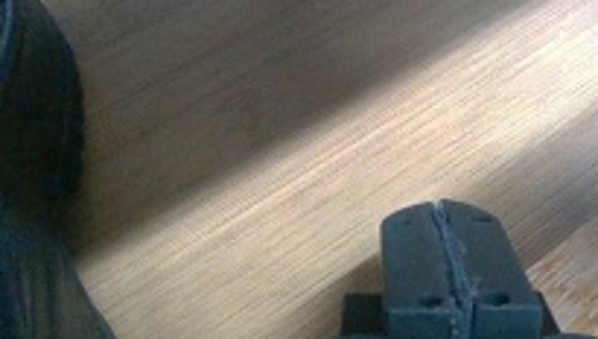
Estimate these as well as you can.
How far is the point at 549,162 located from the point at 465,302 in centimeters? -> 6.8 cm
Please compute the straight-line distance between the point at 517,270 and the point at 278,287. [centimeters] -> 5.6 cm
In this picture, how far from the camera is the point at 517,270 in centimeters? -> 8.1 cm
